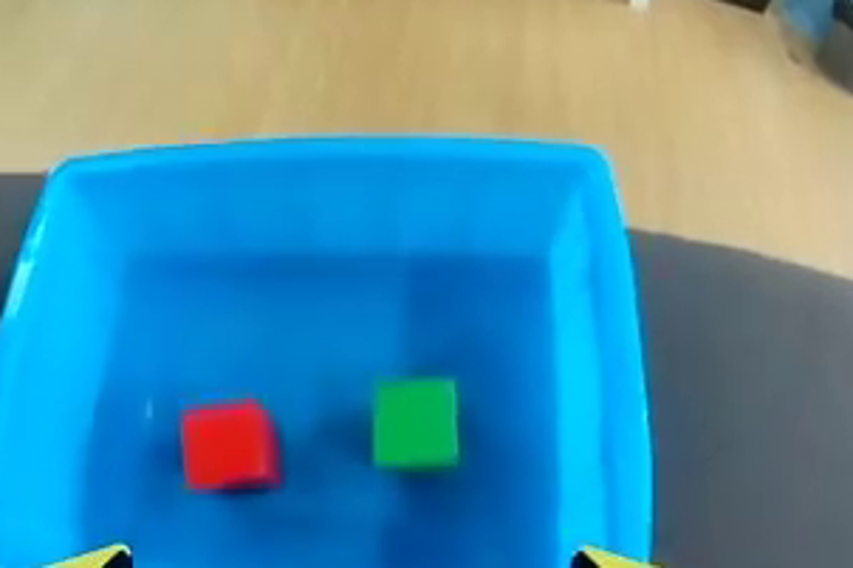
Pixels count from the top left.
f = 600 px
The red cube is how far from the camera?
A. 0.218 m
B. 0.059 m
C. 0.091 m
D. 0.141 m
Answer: A. 0.218 m
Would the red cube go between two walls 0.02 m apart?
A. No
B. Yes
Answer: A. No
